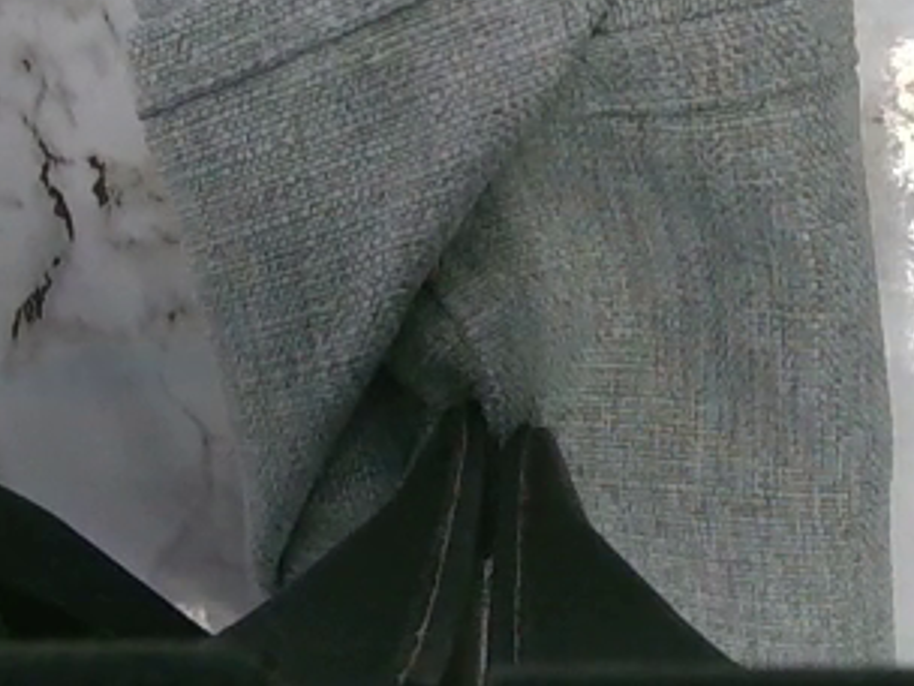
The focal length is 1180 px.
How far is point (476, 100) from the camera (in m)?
0.134
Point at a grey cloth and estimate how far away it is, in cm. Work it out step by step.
Location: (509, 145)
Opposite edges: (207, 305), (871, 245)
Size in the image = √((871 − 207)² + (305 − 245)²) = 667 px
Real size ≈ 8.3 cm
Depth = focal length × real size ÷ size in the image = 1180 × 8.3 ÷ 667 = 14.7 cm
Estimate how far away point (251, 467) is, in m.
0.151
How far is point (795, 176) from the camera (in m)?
0.142
